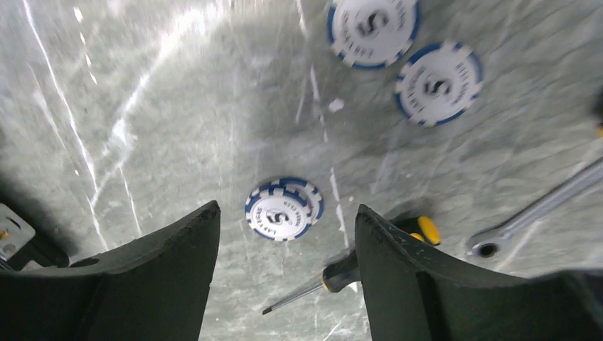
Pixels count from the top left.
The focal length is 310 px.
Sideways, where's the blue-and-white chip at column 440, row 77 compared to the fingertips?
Approximately 73 millimeters right.
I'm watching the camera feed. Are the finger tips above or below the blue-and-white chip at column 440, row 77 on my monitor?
In the photo, the finger tips are below the blue-and-white chip at column 440, row 77.
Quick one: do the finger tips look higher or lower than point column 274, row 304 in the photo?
In the photo, the finger tips appear higher than point column 274, row 304.
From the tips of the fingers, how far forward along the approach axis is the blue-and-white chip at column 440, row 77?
47 millimeters along the approach axis.
